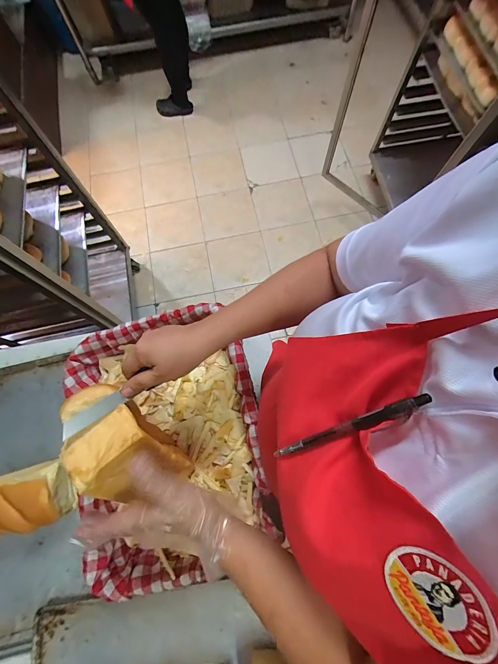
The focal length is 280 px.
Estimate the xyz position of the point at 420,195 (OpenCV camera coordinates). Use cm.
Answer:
(15.3, -12.2, 25.4)

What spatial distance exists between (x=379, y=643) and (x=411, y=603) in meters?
0.060

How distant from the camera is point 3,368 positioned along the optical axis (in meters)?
0.570

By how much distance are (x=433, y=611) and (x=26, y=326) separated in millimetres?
1201

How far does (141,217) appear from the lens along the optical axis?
4.903ft

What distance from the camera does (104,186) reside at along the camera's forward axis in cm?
165.6

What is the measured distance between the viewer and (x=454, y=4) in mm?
999

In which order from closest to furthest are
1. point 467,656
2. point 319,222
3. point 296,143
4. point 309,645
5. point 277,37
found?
point 467,656
point 309,645
point 319,222
point 296,143
point 277,37

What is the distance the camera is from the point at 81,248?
105.4 centimetres

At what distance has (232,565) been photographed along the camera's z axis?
29.6 centimetres

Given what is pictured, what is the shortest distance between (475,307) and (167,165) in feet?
5.643

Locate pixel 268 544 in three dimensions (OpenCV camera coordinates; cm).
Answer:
(2.1, 23.4, 31.4)

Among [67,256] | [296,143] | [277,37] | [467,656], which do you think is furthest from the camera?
[277,37]

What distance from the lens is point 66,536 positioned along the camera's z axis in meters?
0.497

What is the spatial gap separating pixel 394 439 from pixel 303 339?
0.115m

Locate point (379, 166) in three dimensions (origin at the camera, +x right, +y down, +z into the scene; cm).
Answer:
(64.0, -81.5, 139.6)

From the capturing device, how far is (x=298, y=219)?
1.526 meters

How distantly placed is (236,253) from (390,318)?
1329 mm

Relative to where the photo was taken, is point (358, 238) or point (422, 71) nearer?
point (358, 238)

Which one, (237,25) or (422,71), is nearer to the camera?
(422,71)

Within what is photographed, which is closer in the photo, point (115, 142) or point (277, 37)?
point (115, 142)

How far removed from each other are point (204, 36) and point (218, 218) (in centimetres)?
101.9

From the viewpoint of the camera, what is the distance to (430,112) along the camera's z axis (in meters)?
1.297
